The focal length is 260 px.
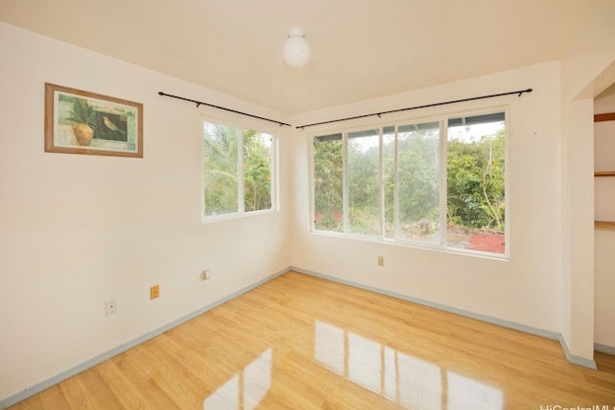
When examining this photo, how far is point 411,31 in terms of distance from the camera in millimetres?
1802

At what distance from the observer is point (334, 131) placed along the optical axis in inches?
144

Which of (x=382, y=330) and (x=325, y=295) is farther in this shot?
(x=325, y=295)

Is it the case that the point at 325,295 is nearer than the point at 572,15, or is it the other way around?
the point at 572,15

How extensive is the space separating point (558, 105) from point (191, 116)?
3388 millimetres

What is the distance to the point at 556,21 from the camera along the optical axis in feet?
5.61

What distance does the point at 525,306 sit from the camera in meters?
2.43

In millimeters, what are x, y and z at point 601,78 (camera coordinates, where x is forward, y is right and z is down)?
(1613, 1803, -775)

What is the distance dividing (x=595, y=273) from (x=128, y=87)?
165 inches

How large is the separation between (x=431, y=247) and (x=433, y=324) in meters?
0.80

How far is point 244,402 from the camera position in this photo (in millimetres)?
1673

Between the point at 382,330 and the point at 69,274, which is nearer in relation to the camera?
the point at 69,274

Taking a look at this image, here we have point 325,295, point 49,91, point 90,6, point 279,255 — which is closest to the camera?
point 90,6

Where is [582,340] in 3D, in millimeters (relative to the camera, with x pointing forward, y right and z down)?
(1974, 2072, 1021)

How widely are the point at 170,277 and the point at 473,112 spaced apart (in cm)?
346

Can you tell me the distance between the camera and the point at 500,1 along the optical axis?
5.02ft

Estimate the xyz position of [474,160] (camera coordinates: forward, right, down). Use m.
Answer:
(2.69, 1.72, -0.46)

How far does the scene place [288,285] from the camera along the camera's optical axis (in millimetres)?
3579

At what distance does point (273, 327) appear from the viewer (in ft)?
8.36

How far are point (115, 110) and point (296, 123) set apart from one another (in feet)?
7.74

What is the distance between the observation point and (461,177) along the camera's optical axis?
277cm

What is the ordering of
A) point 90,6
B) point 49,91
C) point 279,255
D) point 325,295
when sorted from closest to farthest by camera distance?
point 90,6, point 49,91, point 325,295, point 279,255

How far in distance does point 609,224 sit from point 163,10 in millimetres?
3528
